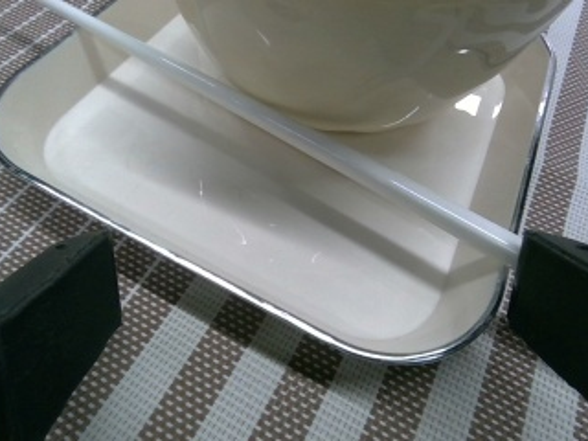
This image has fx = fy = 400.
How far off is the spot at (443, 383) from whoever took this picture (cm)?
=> about 10.3 centimeters
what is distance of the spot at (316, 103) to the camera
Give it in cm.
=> about 10.5 centimeters
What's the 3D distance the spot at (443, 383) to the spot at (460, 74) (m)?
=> about 0.076 meters
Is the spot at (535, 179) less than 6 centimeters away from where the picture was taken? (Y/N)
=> N
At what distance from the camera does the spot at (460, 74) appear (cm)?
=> about 9.7 centimeters
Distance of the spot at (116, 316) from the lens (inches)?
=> about 3.3 inches
